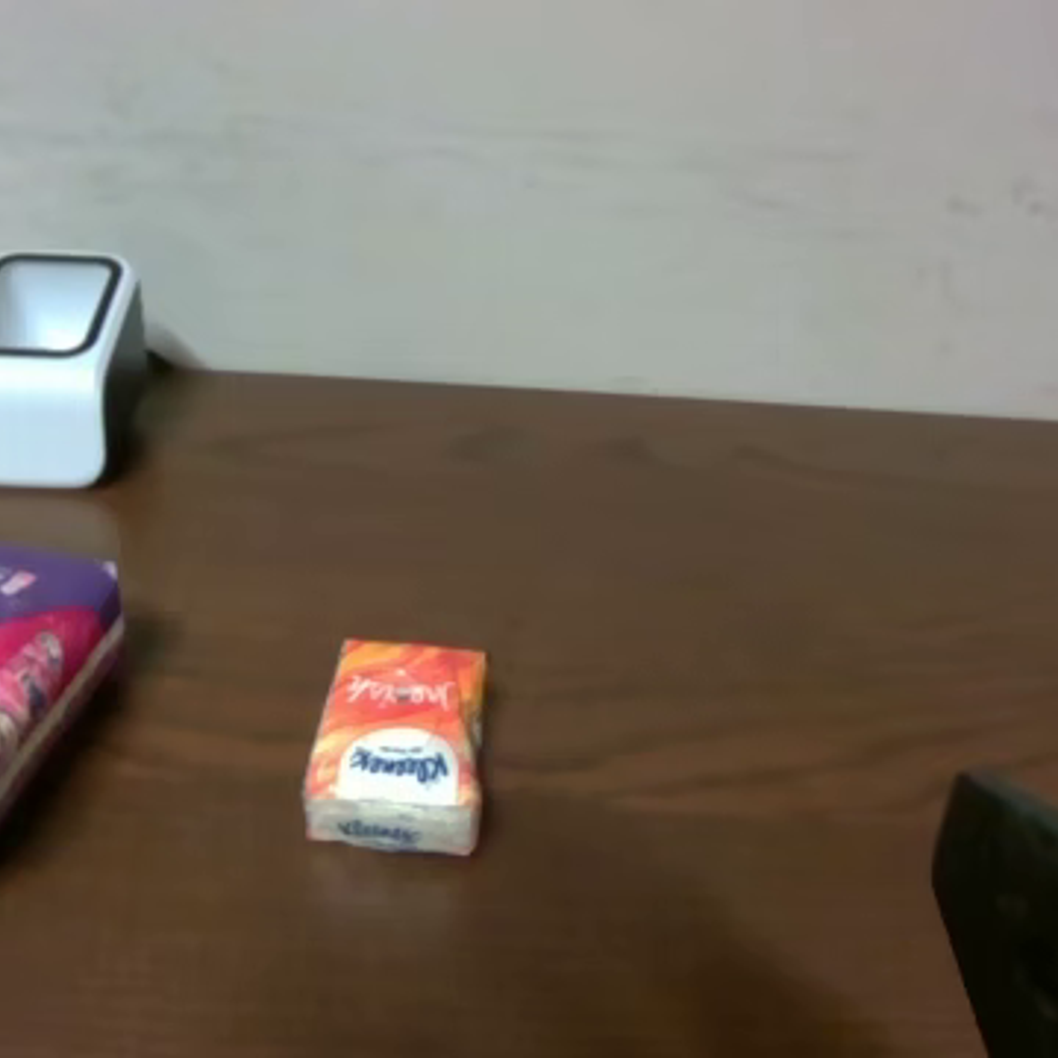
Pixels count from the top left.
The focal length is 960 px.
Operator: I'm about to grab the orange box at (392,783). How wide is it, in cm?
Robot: 4.9cm.
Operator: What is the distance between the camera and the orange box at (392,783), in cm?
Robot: 28.6cm.
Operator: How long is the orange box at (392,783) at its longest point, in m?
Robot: 0.069m.
